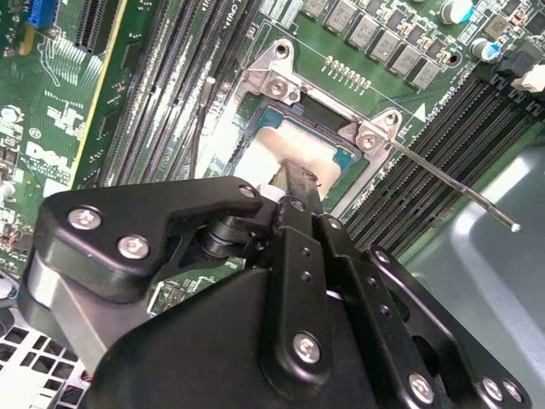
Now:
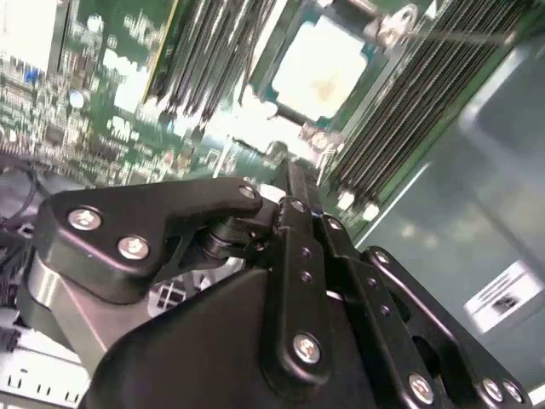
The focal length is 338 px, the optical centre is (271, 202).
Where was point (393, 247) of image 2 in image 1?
hidden
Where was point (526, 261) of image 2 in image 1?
out of view
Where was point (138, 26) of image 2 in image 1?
[65, 117]
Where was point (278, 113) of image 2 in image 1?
hidden
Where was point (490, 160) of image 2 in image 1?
[485, 303]
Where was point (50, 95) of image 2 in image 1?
out of view
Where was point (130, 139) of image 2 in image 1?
hidden
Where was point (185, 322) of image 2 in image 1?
on the gripper
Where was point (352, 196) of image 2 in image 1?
hidden
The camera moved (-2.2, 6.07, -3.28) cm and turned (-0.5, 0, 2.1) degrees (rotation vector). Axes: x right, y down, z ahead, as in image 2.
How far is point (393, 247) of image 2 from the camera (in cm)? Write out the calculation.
Match in image 1: hidden, so can't triangulate
Estimated depth: about 21.8 cm
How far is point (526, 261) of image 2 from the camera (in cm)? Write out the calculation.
Match in image 1: out of view, so can't triangulate
Estimated depth: about 13.7 cm
